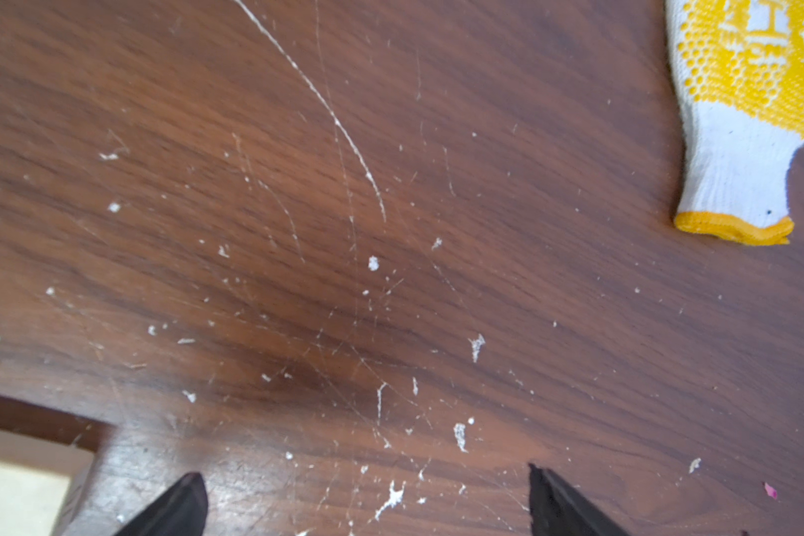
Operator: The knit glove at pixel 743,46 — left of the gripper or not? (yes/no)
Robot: No
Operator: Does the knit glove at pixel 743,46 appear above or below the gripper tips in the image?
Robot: The knit glove at pixel 743,46 appears above the gripper tips in the image.
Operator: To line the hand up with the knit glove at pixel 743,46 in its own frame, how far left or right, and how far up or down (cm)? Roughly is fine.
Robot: Move 19 centimeters to the right and 12 centimeters up.
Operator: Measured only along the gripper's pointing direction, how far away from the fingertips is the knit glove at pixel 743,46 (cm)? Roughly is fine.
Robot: The knit glove at pixel 743,46 is 13 centimeters ahead.
